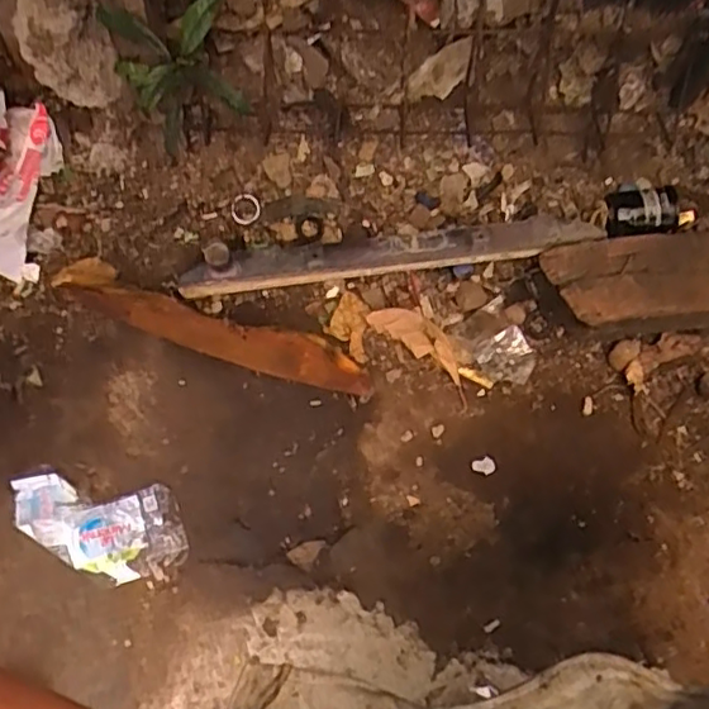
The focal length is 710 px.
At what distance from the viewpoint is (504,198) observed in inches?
39.39

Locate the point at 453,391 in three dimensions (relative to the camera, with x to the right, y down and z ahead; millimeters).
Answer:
(134, 50, 957)

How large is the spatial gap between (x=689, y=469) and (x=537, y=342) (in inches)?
10.09

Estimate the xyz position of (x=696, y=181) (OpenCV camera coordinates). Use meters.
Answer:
(0.489, -0.247, 1.015)

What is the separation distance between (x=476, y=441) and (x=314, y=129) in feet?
1.567

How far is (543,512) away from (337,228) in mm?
467

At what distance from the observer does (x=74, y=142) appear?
1020 millimetres

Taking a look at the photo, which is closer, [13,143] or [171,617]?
[171,617]

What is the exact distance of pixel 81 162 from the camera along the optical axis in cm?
101.3

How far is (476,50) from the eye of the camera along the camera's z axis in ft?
3.101

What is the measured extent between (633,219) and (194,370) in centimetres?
61.2

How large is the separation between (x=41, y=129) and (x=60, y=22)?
0.596 feet

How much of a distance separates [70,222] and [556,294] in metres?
0.690

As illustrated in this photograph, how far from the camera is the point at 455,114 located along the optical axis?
987 millimetres

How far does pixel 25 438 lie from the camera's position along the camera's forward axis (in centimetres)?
90.4

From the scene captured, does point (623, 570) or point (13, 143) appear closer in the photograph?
point (623, 570)

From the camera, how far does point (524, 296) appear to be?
100.9 centimetres

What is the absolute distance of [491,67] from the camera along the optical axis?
3.188ft

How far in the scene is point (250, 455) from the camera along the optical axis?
35.97 inches

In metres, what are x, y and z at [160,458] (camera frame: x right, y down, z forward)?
(-0.251, 0.135, 0.919)
